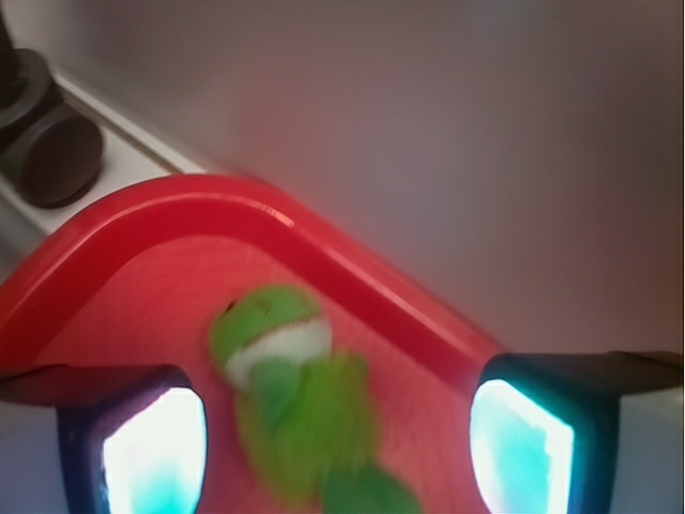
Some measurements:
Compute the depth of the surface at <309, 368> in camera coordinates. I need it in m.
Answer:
0.100
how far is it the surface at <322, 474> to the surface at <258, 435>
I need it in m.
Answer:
0.020
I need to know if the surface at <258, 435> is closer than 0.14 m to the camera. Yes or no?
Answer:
Yes.
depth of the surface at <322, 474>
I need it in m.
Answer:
0.092
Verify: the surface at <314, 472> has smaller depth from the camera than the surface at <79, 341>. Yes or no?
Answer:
Yes.
